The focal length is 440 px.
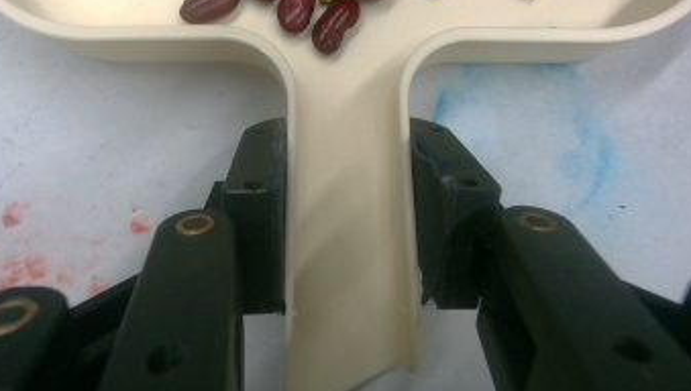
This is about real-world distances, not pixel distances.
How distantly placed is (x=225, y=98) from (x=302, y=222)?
0.125 ft

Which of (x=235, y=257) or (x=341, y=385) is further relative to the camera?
(x=341, y=385)

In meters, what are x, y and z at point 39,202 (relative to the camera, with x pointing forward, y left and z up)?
(0.107, 0.077, -0.002)

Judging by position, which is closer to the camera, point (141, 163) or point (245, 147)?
point (245, 147)

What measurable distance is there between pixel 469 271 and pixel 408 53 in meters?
0.057

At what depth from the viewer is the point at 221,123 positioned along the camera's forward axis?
111 millimetres

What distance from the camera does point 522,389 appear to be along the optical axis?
66 mm

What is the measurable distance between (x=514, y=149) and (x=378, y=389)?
66 millimetres

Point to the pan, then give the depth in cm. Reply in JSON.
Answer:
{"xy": [351, 145], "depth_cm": 10.6}

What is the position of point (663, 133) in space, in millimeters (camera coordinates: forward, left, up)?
(115, -80, 16)

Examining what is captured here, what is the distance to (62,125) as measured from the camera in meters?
0.109

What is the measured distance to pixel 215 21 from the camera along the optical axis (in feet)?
0.360

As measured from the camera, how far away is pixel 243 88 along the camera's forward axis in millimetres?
108

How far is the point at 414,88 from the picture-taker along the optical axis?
0.106 metres

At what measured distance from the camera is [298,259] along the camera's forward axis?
0.331 feet

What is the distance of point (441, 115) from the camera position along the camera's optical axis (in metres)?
0.111

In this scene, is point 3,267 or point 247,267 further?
point 3,267

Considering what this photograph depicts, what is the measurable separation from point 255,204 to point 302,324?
37 millimetres
